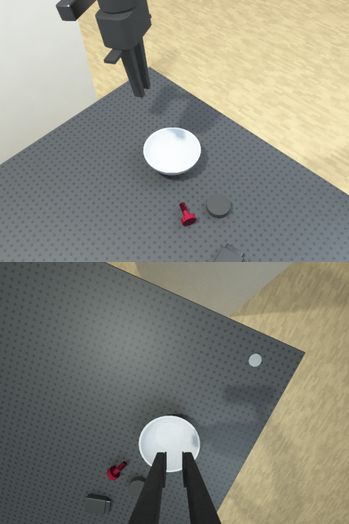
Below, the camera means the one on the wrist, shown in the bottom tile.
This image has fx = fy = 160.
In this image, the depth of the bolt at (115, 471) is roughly 28.6 cm.
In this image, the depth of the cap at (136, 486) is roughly 29.8 cm.
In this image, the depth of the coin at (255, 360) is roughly 26.1 cm.
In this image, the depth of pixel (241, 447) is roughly 29.4 cm.
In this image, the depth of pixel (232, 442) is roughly 29.2 cm.
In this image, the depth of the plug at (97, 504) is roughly 30.7 cm.
